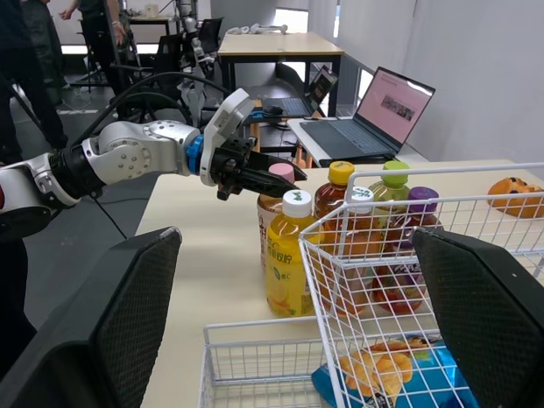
Please tell me the depth of point (109,305) as seen from the camera. Report lengths in millimetres. Tell me briefly. Point (109,305) appears at a camera distance of 61 millimeters.
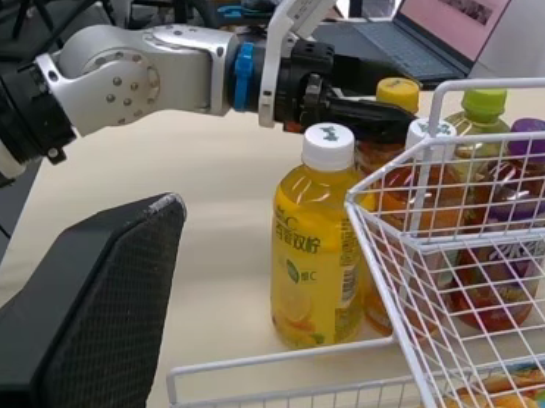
Please tell me the depth of point (187,75) as seen from the camera. Report lengths in millimetres. Tell me briefly. Point (187,75) appears at a camera distance of 381 millimeters.
